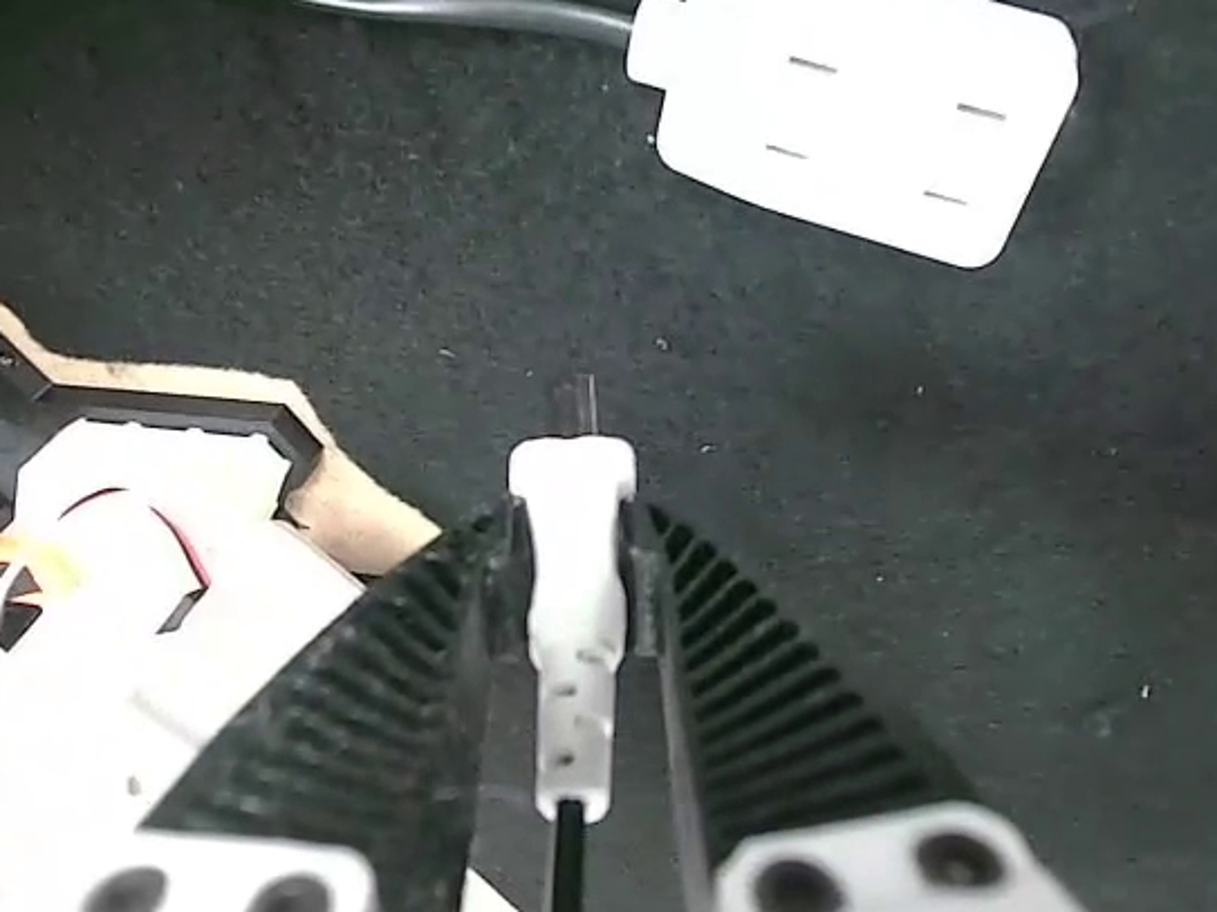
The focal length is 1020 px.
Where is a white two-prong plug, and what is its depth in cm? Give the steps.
Position in the image: (572, 599)
Opposite edges: (572, 438), (572, 798)
Apparent size = 798 − 438 = 360 px
Physical size ≈ 4.6 cm
Distance from the camera = focal length × physical size ÷ apparent size = 1020 × 4.6 ÷ 360 = 13.0 cm
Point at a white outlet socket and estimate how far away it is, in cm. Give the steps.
Position in the image: (859, 97)
Opposite edges: (632, 35), (1048, 154)
Apparent size = √((1048 − 632)² + (154 − 35)²) = 433 px
Physical size ≈ 5.8 cm
Distance from the camera = focal length × physical size ÷ apparent size = 1020 × 5.8 ÷ 433 = 13.7 cm
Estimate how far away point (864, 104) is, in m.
0.137
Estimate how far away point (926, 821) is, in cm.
8.0
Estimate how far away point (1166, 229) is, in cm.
15.2
